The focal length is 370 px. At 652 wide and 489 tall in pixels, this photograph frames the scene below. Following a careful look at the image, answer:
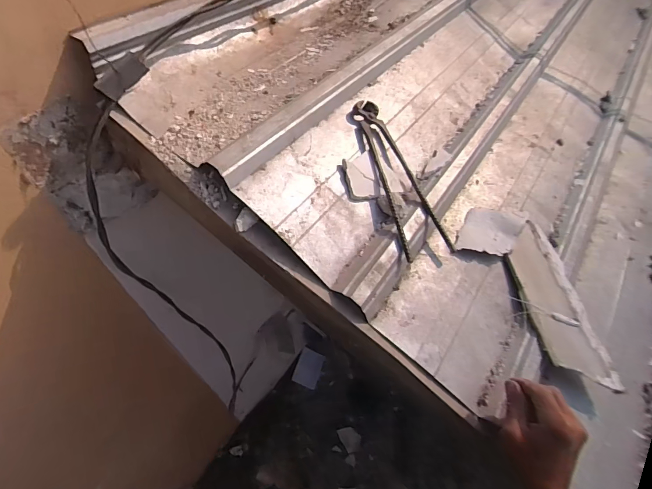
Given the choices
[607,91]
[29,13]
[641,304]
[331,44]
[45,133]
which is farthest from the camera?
[607,91]

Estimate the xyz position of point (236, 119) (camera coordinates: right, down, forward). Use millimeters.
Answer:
(-141, -197, 588)

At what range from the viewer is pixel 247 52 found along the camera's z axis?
67.3cm

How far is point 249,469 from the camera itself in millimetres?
2344

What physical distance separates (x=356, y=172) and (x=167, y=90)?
319 millimetres

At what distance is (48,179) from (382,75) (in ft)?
1.971

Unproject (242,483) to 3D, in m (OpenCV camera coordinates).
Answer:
(-0.514, 1.471, 2.300)

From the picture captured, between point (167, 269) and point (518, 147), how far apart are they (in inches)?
60.30

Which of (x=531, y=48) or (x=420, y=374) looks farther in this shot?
(x=531, y=48)

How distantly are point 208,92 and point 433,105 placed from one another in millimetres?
429

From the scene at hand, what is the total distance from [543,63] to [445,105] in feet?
1.189

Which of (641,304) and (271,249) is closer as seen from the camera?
(271,249)

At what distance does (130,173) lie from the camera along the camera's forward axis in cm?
65.0

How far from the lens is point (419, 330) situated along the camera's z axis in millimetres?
536

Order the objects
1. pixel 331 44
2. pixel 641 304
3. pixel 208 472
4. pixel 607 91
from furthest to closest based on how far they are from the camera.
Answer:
pixel 208 472 > pixel 607 91 > pixel 331 44 > pixel 641 304

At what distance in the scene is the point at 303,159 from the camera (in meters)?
0.576

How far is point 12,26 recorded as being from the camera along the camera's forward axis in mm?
439

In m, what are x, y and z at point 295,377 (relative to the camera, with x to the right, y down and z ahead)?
(-0.230, 1.002, 2.817)

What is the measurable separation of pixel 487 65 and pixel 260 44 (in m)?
0.534

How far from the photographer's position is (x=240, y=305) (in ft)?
5.967

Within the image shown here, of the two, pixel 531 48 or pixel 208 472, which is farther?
pixel 208 472

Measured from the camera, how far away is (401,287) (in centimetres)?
56.6

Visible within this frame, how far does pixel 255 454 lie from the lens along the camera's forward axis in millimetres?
2394
